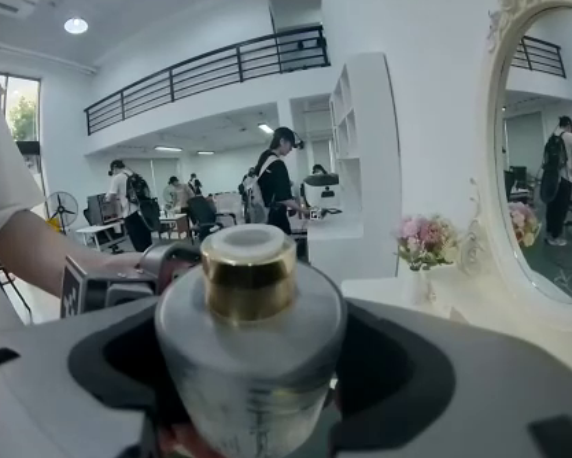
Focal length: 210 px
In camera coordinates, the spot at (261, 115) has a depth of 3.5 metres.
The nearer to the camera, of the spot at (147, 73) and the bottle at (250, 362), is the bottle at (250, 362).
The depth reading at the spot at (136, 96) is 3.2 metres.
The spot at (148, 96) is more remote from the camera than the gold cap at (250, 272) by 3.1 metres.
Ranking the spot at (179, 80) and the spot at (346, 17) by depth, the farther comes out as the spot at (179, 80).
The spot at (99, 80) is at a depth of 3.1 metres.
